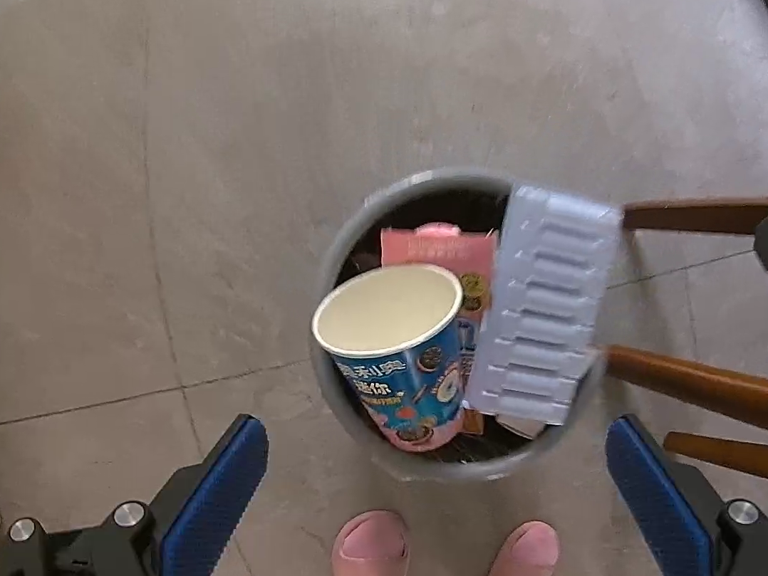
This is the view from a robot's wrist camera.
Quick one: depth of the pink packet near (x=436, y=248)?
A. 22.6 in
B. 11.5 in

B.

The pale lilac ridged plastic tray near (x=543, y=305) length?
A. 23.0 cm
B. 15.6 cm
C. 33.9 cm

B.

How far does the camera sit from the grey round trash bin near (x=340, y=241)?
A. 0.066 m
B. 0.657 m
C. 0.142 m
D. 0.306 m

D.

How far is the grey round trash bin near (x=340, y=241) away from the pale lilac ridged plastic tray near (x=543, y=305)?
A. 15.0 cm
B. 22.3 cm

A.

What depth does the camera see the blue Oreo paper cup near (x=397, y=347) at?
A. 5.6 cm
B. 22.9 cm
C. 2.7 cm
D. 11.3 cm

B.

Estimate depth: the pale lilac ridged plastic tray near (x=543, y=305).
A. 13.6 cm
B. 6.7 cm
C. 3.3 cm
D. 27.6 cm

D.

